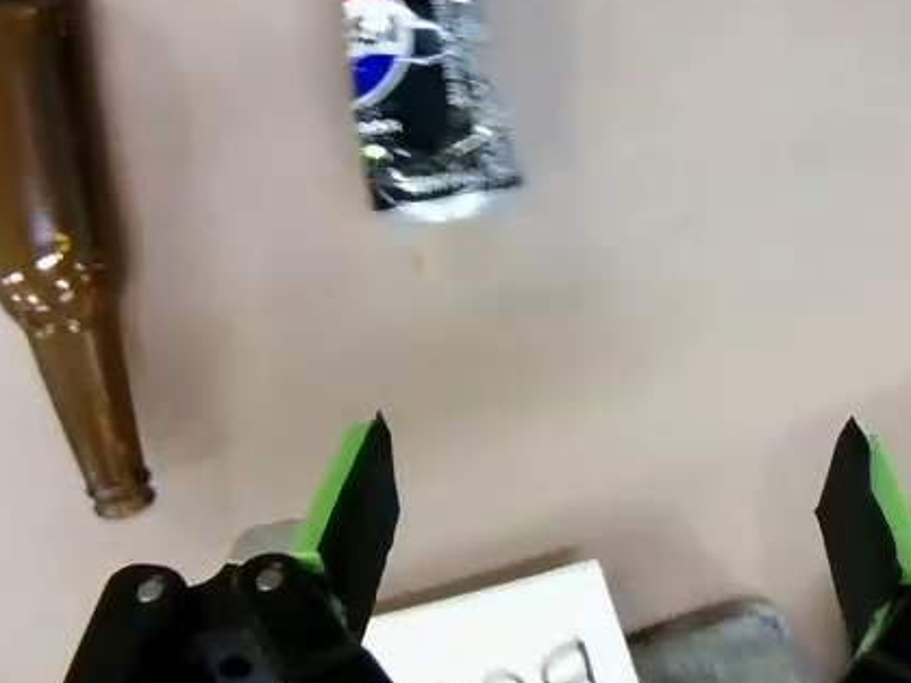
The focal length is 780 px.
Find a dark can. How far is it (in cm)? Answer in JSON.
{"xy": [418, 42], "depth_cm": 23.6}
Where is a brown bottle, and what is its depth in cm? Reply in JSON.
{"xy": [44, 212], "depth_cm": 21.2}
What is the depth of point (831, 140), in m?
0.312
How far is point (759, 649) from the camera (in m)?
0.301
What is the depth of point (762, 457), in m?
0.319
